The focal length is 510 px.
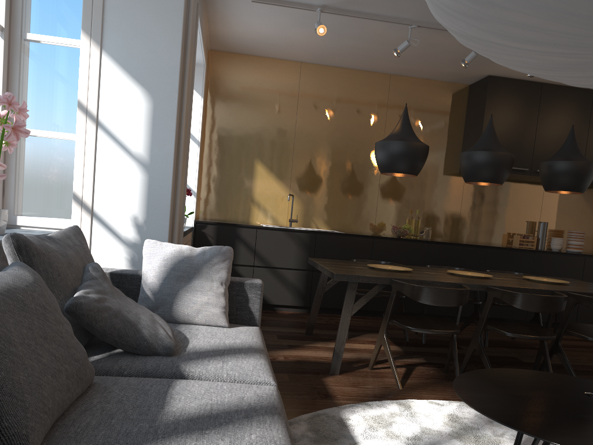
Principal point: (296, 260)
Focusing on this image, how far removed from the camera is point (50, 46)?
19.4 m

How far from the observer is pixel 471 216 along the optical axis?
20.9 ft

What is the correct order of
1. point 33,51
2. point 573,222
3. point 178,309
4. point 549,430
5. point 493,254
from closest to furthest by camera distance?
point 549,430 → point 178,309 → point 493,254 → point 573,222 → point 33,51

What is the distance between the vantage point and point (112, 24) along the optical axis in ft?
9.68

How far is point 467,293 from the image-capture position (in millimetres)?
3234

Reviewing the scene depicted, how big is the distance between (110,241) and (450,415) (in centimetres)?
220

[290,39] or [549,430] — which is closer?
[549,430]

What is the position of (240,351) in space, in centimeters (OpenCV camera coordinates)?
(-24, 39, 221)

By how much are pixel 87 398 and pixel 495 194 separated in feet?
19.4

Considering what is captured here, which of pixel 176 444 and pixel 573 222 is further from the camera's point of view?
pixel 573 222

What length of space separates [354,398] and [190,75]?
2522mm

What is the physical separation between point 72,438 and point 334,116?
5.31m

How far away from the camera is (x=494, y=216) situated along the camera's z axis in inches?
252

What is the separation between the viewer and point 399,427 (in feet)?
8.54

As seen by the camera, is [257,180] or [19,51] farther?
[257,180]

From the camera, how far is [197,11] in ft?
12.6

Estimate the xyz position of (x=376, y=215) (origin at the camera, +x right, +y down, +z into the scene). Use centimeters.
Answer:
(97, -55, 621)

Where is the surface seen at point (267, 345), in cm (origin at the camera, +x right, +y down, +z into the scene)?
(-23, 66, 401)

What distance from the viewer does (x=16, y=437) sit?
106 cm

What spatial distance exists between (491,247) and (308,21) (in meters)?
3.07

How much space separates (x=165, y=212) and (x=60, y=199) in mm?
18835

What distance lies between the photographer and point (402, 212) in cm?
625

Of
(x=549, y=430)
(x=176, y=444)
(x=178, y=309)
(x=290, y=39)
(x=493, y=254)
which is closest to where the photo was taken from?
(x=176, y=444)
